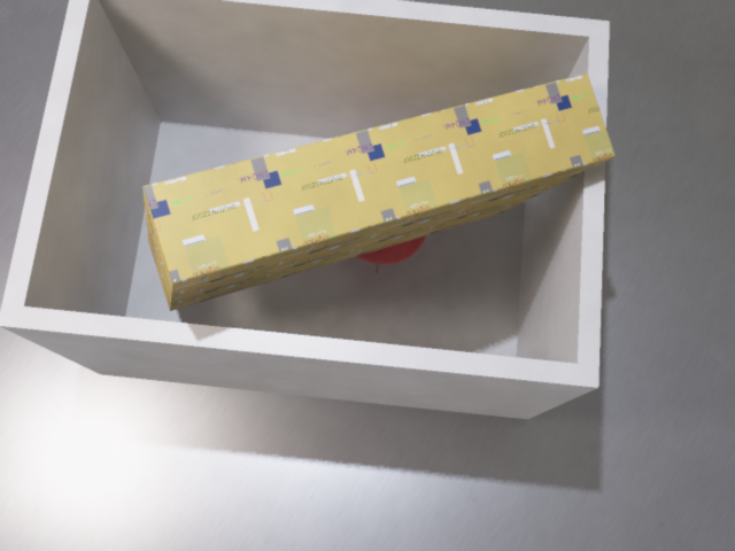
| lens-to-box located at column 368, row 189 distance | 490 mm. |
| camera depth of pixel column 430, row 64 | 644 mm. |
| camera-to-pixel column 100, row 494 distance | 711 mm. |
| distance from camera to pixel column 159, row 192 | 461 mm. |
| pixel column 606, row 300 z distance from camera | 762 mm. |
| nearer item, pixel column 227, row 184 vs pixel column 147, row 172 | Pixel column 227, row 184. |
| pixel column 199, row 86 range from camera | 719 mm. |
